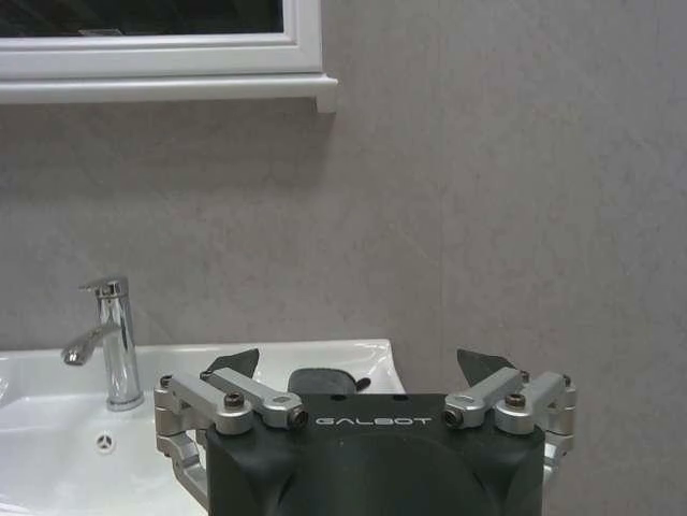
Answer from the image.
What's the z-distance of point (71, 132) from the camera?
Approx. 65.2 cm

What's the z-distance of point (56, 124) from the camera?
Approx. 65.0 cm

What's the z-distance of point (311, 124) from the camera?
Approx. 65.7 cm

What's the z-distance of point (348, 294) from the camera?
Approx. 68.4 cm

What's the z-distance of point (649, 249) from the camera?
Approx. 68.3 cm

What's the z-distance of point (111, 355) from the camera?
Approx. 59.7 cm

